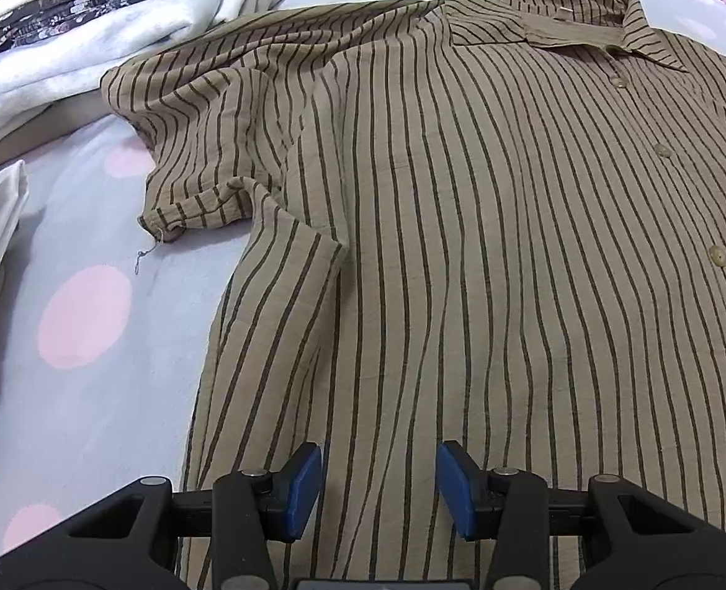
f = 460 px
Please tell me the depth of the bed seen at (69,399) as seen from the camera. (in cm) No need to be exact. ~23 centimetres
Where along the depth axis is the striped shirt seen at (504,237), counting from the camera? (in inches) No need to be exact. ~10 inches
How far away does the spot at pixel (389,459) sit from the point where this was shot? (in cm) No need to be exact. ~18 centimetres
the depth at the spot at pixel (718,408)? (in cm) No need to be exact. ~19 centimetres
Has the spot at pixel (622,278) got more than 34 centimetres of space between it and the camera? nope
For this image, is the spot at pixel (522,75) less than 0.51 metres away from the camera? yep
